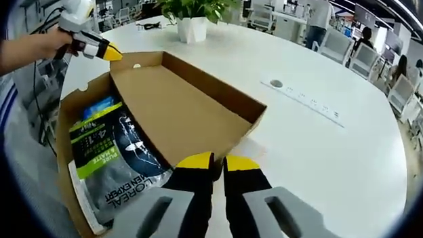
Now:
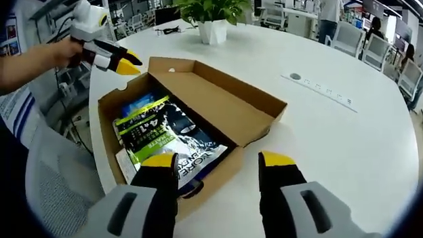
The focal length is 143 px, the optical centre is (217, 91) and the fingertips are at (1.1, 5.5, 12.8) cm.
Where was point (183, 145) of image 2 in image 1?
[126, 165]
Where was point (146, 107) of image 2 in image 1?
[99, 114]
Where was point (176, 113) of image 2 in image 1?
[126, 125]
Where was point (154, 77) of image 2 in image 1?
[113, 79]
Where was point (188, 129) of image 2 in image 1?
[134, 147]
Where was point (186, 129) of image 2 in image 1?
[132, 146]
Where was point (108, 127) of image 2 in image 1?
[66, 132]
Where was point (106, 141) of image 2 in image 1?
[61, 148]
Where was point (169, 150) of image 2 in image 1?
[112, 169]
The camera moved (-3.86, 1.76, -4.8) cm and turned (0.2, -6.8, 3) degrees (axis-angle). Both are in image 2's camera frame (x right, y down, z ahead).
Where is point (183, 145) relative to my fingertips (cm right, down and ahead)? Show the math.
Match in image 1: (126, 165)
Lens distortion: too large to triangulate
Estimated depth ≈ 18.3 cm
Right of the camera ≈ -4.7 cm
Down from the camera ≈ 7.4 cm
Offset = (right, down, depth) - fingertips = (-4.7, 7.4, 18.3) - (1.1, 5.5, 12.8) = (-5.8, 1.9, 5.5) cm
Is that point where the fingertips would close? no
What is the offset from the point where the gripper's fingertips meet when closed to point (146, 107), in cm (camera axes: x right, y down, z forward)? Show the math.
Match in image 1: (99, 114)
Lens distortion: too large to triangulate
Estimated depth ≈ 24.1 cm
Right of the camera ≈ -13.1 cm
Down from the camera ≈ 3.0 cm
Offset = (right, down, depth) - fingertips = (-13.1, 3.0, 24.1) - (1.1, 5.5, 12.8) = (-14.2, -2.5, 11.3) cm
Is that point where the fingertips would close? no
